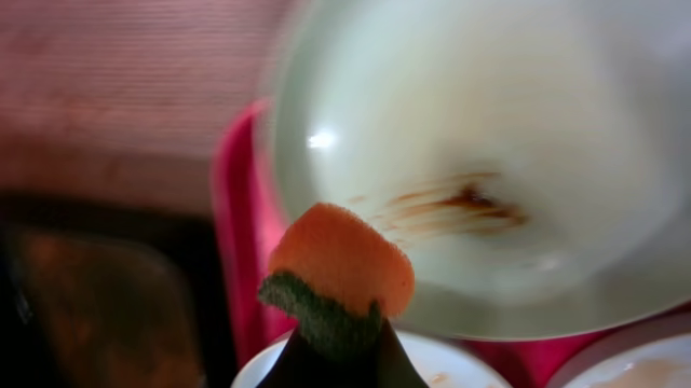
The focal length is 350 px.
[INFO] far object the spot at <363, 340> vs the spot at <177, 75>: The spot at <177, 75>.
[INFO] nearer the camera, the spot at <305, 250> or the spot at <504, 240>: The spot at <305, 250>.
[INFO] depth reading for the spot at <529, 217>: 16cm.
[INFO] the spot at <491, 105> camera range: 15cm.
[INFO] depth to the spot at <257, 60>: 16cm.
[INFO] distance between the spot at <504, 240> and the spot at <491, 105>: 6cm.
